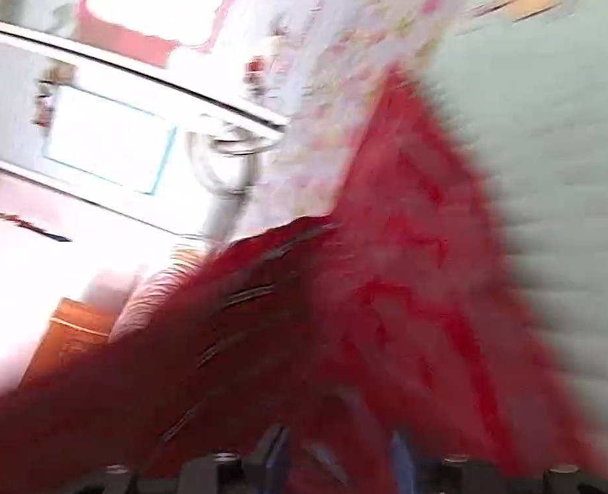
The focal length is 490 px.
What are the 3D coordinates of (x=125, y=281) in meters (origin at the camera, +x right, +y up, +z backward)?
(-0.810, -0.134, -2.107)

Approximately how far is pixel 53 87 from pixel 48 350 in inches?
48.08

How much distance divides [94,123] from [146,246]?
25.88 inches

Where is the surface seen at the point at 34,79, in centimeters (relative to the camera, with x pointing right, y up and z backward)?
(-125.5, 82.4, -193.4)

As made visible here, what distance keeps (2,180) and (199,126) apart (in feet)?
3.67

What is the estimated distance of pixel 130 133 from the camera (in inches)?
83.15

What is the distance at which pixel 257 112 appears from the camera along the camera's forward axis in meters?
2.03

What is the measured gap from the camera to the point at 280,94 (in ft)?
6.47

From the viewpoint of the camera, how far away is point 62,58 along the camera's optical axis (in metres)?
1.88

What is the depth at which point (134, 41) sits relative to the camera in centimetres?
183.9

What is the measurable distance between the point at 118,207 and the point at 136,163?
286 mm

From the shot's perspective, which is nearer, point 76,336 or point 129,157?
point 76,336

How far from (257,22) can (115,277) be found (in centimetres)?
124.8

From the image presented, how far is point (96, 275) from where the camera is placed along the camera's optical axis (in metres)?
2.06

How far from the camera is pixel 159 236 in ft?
7.88

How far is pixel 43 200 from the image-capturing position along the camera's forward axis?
7.273ft

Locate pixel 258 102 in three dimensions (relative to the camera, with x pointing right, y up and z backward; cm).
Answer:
(-19.9, 61.8, -200.5)

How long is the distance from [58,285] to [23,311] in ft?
0.69

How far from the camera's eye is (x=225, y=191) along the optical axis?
2.30 m
